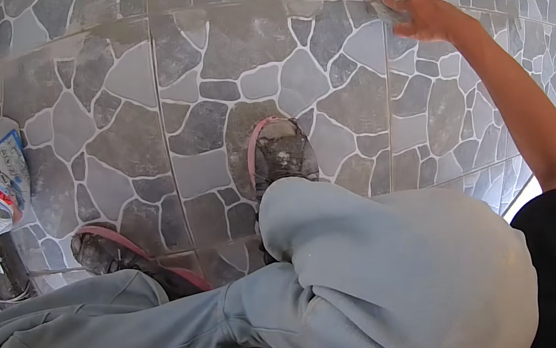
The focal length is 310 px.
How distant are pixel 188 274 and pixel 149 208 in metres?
0.131

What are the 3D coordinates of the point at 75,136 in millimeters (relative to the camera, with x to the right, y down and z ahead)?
(-343, -52, 430)

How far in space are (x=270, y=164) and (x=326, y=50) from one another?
0.213 meters

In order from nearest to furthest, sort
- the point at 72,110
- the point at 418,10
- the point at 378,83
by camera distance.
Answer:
the point at 418,10, the point at 72,110, the point at 378,83

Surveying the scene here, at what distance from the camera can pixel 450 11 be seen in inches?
13.09

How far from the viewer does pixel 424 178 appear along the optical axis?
0.616 meters

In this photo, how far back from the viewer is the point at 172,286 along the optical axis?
17.98 inches

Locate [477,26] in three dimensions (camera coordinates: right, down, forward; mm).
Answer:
(256, -192, 307)

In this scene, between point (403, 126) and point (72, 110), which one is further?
point (403, 126)

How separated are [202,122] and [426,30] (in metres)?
0.368

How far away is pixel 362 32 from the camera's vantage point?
485 mm

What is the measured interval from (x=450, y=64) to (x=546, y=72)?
1.541 feet

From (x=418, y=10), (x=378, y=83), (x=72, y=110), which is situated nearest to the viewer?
(x=418, y=10)

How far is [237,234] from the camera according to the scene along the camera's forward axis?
1.811ft

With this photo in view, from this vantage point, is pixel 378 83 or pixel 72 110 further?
pixel 378 83

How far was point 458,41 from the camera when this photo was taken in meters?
0.328

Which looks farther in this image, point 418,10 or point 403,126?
point 403,126

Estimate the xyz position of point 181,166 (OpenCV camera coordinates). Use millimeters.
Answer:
(-160, -10, 491)

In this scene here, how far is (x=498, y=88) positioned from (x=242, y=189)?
0.424m

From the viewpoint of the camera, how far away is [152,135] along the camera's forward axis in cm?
46.4

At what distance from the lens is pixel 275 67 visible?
0.474 meters

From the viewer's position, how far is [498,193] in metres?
0.717

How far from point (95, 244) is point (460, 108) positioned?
0.777 meters
